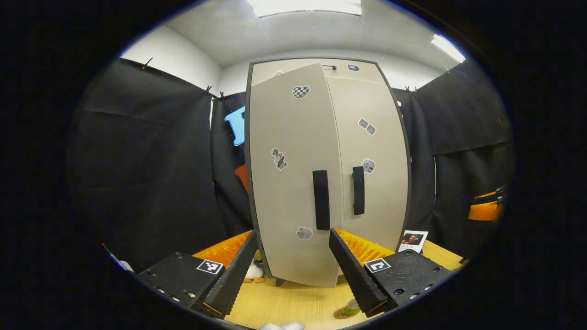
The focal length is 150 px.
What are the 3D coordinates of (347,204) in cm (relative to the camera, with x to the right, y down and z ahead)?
(11.9, 9.8, 32.6)

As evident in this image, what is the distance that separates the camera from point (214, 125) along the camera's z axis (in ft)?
3.109

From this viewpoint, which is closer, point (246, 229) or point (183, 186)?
point (183, 186)

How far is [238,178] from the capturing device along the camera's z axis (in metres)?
1.014

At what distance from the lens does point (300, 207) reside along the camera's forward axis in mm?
345

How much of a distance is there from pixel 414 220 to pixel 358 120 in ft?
3.543

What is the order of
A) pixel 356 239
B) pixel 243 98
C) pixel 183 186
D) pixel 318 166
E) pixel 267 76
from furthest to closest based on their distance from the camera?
pixel 243 98 → pixel 183 186 → pixel 267 76 → pixel 318 166 → pixel 356 239

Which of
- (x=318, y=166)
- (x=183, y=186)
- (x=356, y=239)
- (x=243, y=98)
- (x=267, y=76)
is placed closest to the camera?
(x=356, y=239)

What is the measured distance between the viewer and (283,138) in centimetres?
36.2

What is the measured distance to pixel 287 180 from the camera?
35.8cm

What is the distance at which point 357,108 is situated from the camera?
0.341m

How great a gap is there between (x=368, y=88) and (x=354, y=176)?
0.320 m

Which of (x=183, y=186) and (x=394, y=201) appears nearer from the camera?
(x=394, y=201)

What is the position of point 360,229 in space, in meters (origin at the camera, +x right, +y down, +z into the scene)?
(0.166, 0.183, 0.332)

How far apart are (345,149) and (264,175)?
0.218 m

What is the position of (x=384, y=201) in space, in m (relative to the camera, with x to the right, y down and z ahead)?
(0.241, 0.106, 0.345)

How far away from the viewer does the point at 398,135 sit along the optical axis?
355mm

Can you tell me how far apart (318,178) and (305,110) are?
188mm

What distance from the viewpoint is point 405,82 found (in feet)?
3.405

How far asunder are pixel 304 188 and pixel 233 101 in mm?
1036

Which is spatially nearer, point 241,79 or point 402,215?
point 402,215

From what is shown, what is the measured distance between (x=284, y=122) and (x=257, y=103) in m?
0.126

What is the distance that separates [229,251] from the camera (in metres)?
0.096
